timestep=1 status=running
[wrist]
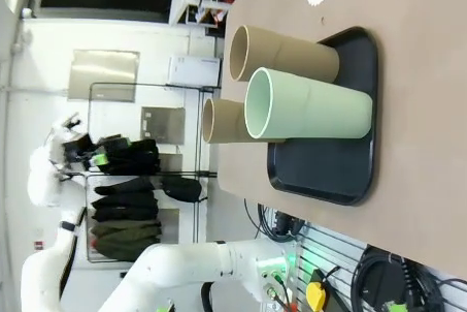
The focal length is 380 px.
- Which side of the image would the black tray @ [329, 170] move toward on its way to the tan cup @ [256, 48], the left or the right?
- left
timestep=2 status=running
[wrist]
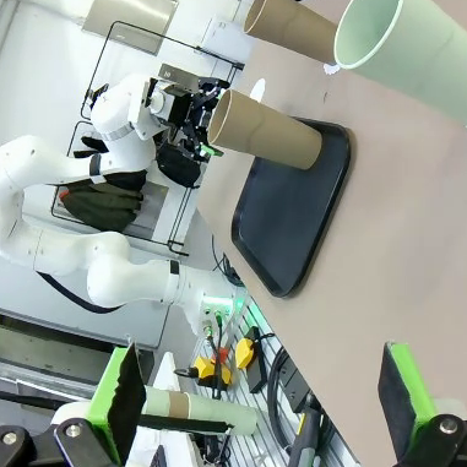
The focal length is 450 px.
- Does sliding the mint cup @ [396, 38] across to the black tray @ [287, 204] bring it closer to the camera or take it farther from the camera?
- farther
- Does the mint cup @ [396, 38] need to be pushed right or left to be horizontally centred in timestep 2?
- left
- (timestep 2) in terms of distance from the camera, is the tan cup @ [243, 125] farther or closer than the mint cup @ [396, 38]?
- farther
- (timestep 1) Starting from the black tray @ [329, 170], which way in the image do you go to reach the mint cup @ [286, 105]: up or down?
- up
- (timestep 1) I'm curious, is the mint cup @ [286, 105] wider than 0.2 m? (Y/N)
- N
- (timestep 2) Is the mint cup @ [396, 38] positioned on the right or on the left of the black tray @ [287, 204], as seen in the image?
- right
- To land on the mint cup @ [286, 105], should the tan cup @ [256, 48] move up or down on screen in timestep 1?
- down
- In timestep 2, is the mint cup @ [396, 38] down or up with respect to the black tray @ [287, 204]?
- up
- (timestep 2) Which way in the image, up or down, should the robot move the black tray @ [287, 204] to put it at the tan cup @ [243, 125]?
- up
